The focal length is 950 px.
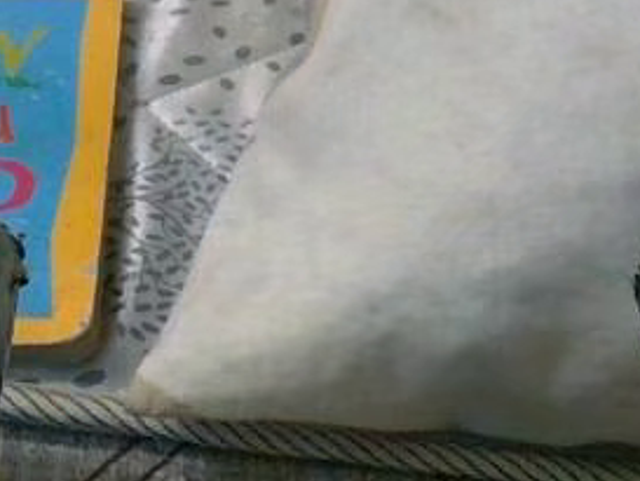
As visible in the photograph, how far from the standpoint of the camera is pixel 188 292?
0.806 feet

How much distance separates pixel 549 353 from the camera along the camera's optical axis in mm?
211

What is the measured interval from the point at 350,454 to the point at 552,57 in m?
0.110

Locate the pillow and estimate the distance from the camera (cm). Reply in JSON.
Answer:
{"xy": [631, 31], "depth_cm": 20.3}

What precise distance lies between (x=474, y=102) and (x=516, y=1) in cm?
2.6

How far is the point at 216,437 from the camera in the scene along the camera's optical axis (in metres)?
0.245

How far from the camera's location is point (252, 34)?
381 mm

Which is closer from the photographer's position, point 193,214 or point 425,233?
point 425,233

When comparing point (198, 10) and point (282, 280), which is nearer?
point (282, 280)

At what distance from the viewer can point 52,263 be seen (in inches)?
10.78

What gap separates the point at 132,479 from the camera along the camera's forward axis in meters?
0.249

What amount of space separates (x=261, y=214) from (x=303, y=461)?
0.065 metres

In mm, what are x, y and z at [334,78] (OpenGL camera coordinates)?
(3, 41, -242)

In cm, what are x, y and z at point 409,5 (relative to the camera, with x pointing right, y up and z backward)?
(2.2, 5.7, -23.3)

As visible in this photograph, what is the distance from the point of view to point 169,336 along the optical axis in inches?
9.38

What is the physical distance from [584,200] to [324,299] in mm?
61

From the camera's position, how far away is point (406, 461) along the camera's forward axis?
24.7cm

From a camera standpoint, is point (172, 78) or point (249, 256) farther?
point (172, 78)
